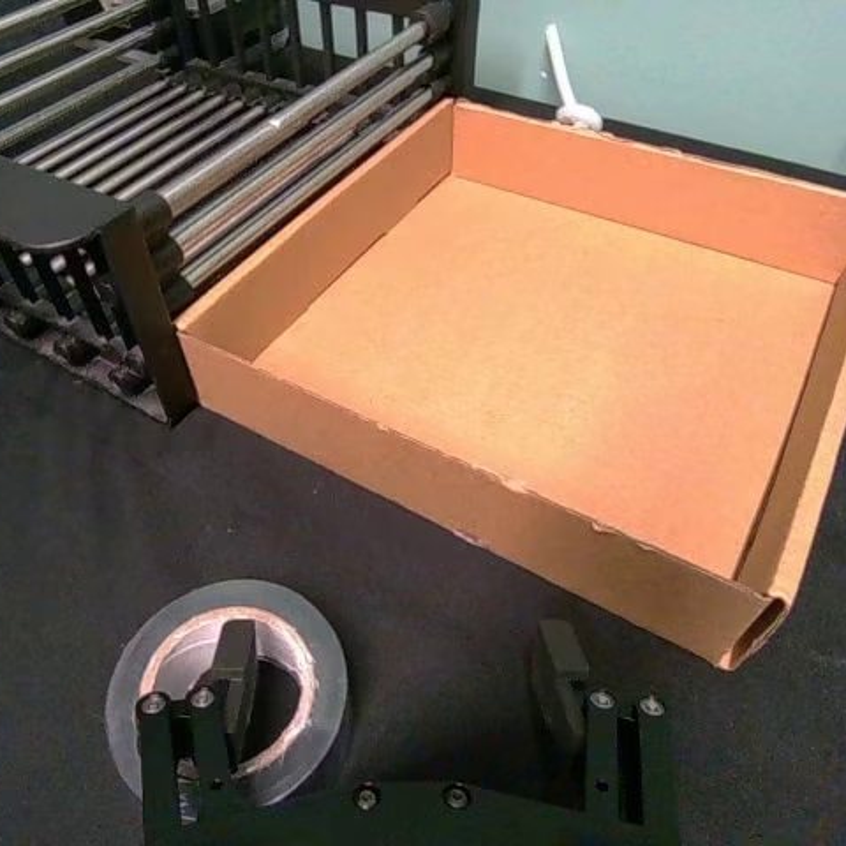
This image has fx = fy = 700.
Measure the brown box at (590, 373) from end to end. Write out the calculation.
True span ~ 20.2 cm
Edge pixels: (235, 271), (837, 445)
Apparent span = sqrt((837 - 235)**2 + (445 - 271)**2) = 627 px
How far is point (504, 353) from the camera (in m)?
0.281
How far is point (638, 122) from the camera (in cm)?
40.9
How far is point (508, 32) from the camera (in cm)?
42.0
